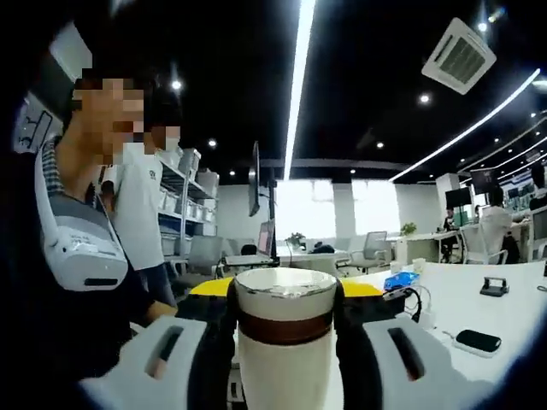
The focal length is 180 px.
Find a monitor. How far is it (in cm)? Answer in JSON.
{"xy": [267, 228], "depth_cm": 112.1}
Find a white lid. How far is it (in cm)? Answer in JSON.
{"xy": [262, 295], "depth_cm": 8.2}
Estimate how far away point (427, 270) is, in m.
0.693
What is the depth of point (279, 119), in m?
2.835
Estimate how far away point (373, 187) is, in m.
4.905
